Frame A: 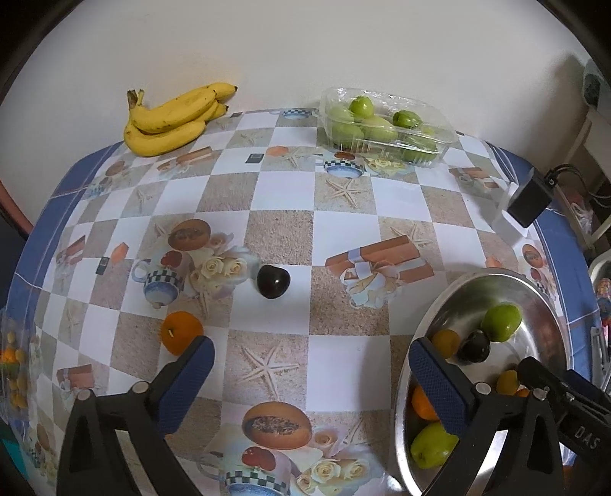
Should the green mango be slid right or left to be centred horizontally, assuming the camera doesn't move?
Left.
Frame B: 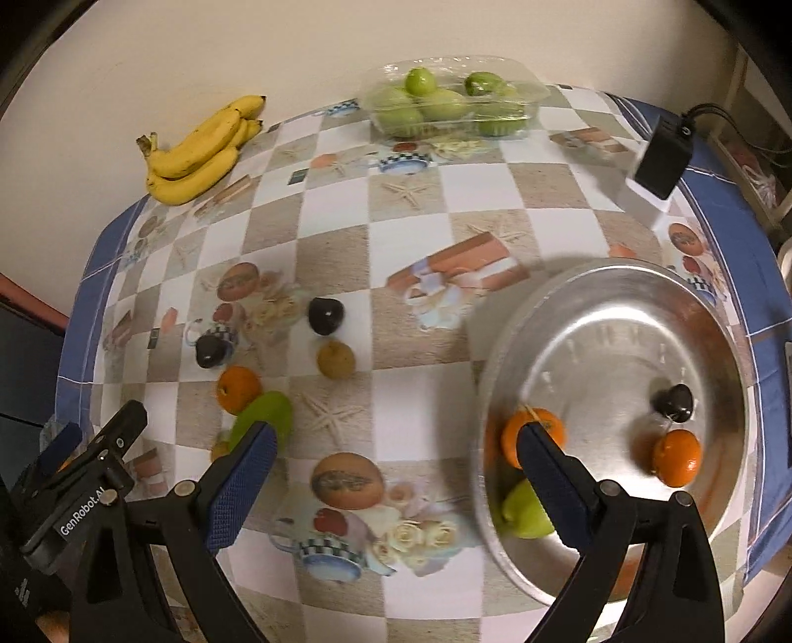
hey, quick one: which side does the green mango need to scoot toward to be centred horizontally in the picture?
Left.
